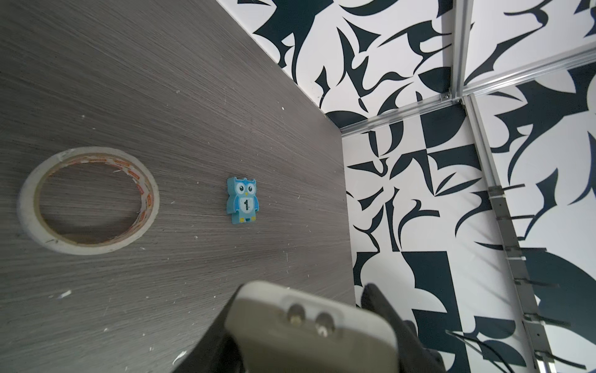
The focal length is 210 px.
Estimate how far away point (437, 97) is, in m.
0.74
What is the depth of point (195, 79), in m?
0.32
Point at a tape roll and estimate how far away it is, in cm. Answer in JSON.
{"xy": [92, 154], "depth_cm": 19.1}
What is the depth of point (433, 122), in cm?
75.2
